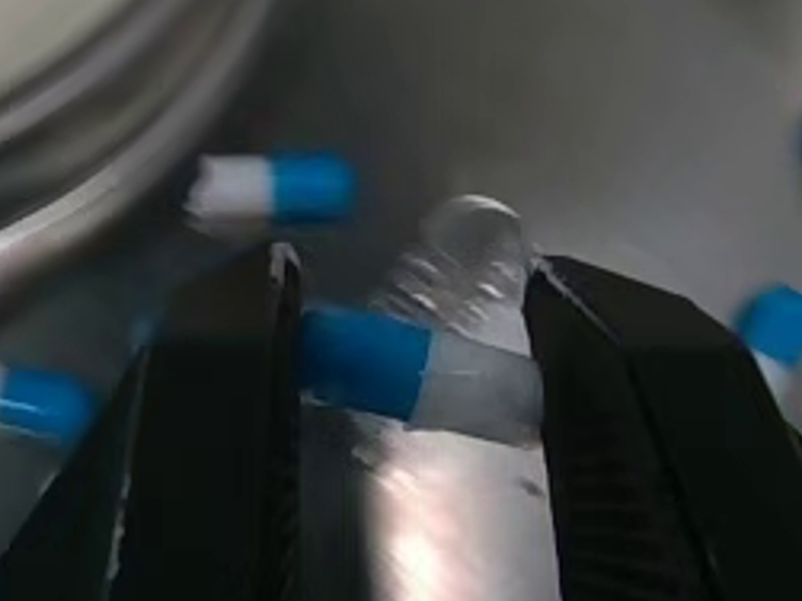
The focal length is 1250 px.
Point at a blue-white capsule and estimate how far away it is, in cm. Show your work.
Pixel: (241, 190)
Edge pixels: (190, 190), (353, 190)
Size in pixels = 353 − 190 = 163 px
True size ≈ 2.1 cm
Distance = focal length × true size / size in pixels = 1250 × 2.1 / 163 = 16.1 cm
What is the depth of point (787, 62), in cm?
18.7
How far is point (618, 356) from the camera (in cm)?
7.7
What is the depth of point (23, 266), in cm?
15.4
